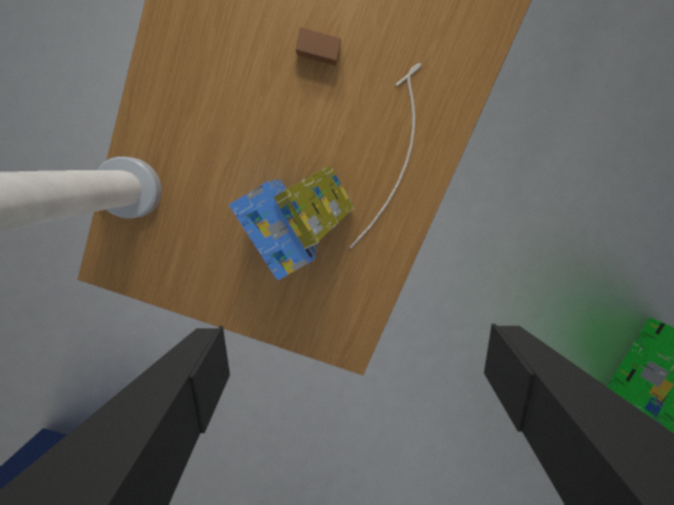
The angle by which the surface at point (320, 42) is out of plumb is 90 degrees.
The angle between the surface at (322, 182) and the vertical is 28 degrees.
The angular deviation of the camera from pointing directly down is 13 degrees.
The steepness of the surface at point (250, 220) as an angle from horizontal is 0 degrees.
